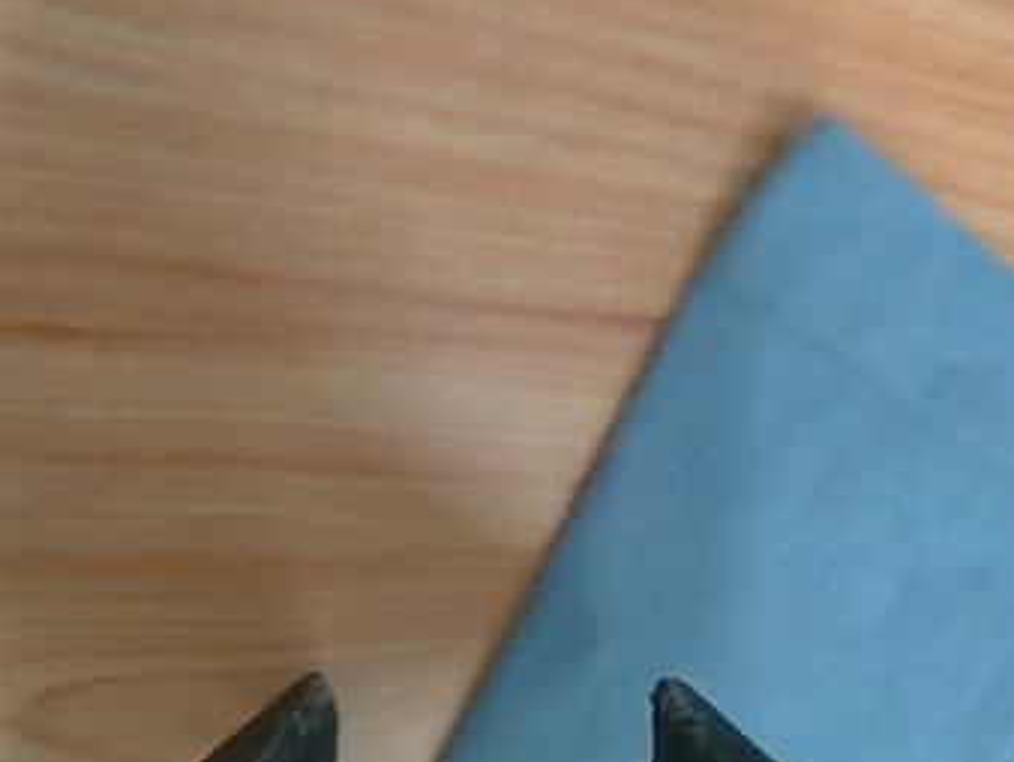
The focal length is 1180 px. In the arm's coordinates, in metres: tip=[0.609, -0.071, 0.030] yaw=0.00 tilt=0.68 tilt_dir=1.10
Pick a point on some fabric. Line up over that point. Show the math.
Fabric: pixel (961, 571)
Going straight down, the gripper lands at: (460, 682)
Gap right in the image ≈ 0.082 m
Gap up in the image ≈ 0.009 m
Image right, in the arm's axes = (cos(yaw), sin(yaw)) = (cos(0.00), sin(0.00)) = (1.000, 0.000)
Image up, in the arm's axes = (-sin(yaw), cos(yaw)) = (0.000, 1.000)
Move = gap right * image right + gap up * image up = 0.082 * (1.000, 0.000) + 0.009 * (0.000, 1.000) = (0.082, 0.009) m
New position = tip + move = (0.609, -0.071) + (0.082, 0.009) = (0.691, -0.062) m
Distance to move = sqrt(0.082^2 + 0.009^2) = 0.082 m
Lined up before moving (within 0.02 m)? 0.082 >= 0.02, so no
